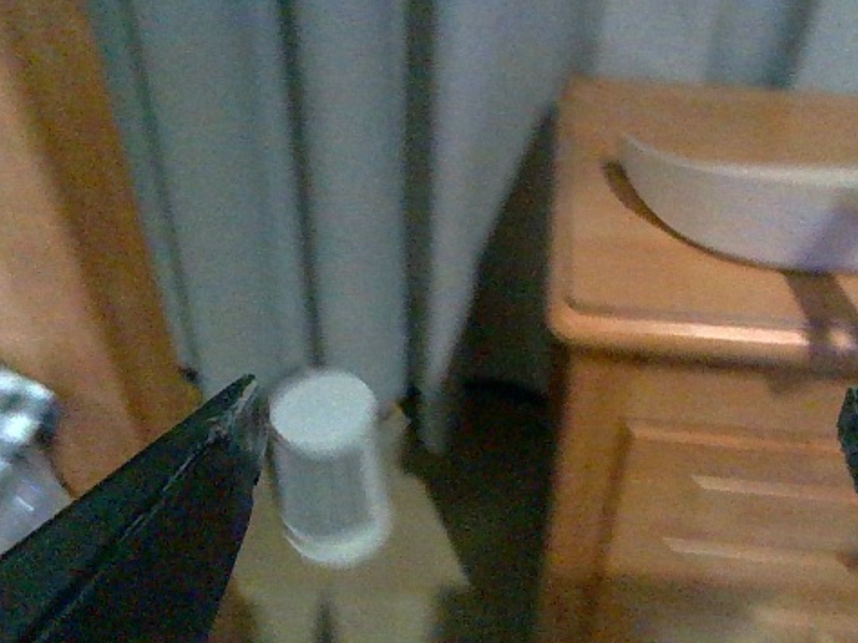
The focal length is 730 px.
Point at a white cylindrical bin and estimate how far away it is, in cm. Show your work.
Location: (330, 466)
Edges: (312, 369), (350, 565)
Apparent span = sqrt((350 - 312)^2 + (565 - 369)^2) = 200 px
True span ≈ 22.3 cm
Distance from the camera = focal length * true span / apparent span = 730 * 22.3 / 200 = 81.4 cm
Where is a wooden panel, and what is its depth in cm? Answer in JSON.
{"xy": [20, 174], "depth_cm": 29.7}
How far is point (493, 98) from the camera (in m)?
0.73
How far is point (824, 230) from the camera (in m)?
0.42
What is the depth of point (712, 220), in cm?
44.2
